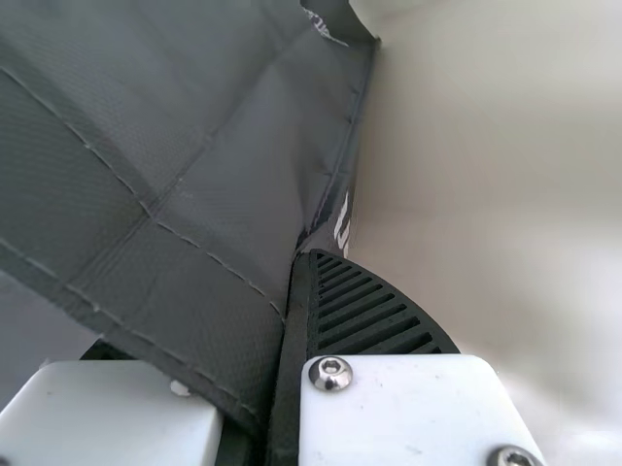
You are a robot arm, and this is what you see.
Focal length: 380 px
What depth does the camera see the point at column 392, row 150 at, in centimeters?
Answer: 33.8 centimetres.
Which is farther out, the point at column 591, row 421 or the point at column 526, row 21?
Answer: The point at column 526, row 21.
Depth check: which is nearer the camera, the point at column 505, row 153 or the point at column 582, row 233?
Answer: The point at column 582, row 233.
